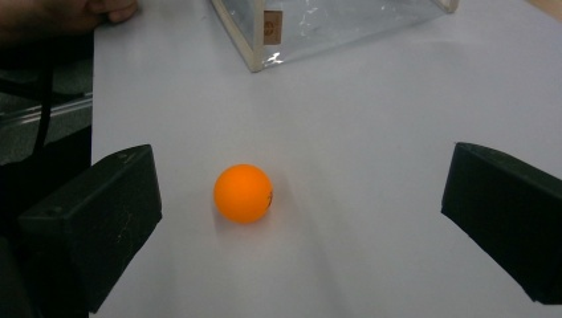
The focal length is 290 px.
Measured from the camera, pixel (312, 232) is 202 millimeters away.
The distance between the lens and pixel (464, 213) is 83 millimeters.
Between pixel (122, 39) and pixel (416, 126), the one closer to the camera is pixel (416, 126).
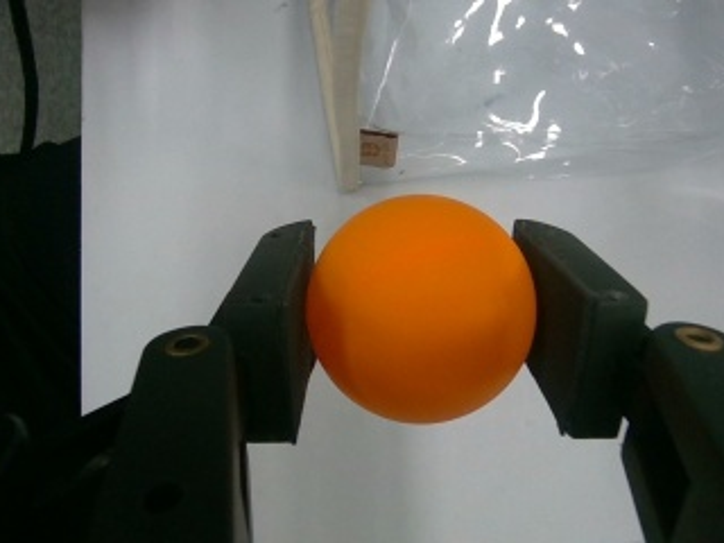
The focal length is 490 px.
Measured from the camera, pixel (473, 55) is 277 millimeters away.
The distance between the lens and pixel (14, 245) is 405 millimeters.
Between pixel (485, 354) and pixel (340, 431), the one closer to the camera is pixel (485, 354).
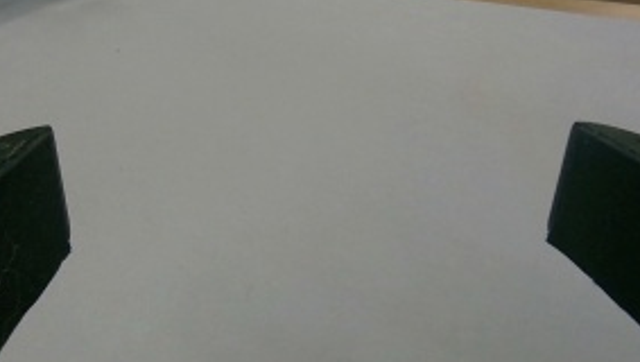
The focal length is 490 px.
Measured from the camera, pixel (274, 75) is 309 millimeters away.
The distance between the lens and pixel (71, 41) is 361 millimeters.
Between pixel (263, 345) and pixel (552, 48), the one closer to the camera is pixel (263, 345).
